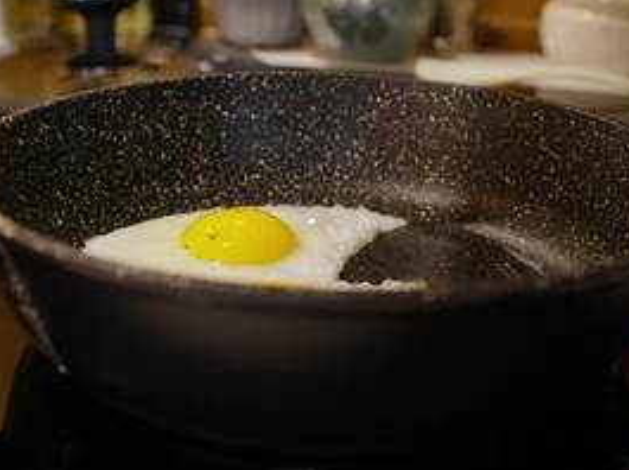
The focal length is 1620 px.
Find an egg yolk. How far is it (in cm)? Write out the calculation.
Position in the image: (238, 238)
Opposite edges: (181, 236), (295, 238)
Apparent span = √((295 - 181)² + (238 - 236)²) = 114 px
Real span ≈ 4.5 cm
Distance from the camera = focal length · real span / apparent span = 1620 · 4.5 / 114 = 63.9 cm
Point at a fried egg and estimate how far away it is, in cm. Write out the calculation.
Position in the image: (252, 245)
Opposite edges: (84, 248), (404, 224)
Apparent span = √((404 - 84)² + (248 - 224)²) = 321 px
Real span ≈ 12.9 cm
Distance from the camera = focal length · real span / apparent span = 1620 · 12.9 / 321 = 65.1 cm
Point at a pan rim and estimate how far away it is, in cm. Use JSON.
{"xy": [326, 300], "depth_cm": 47.4}
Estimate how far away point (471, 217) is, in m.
0.72
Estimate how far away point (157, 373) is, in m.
0.50
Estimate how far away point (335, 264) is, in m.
0.65
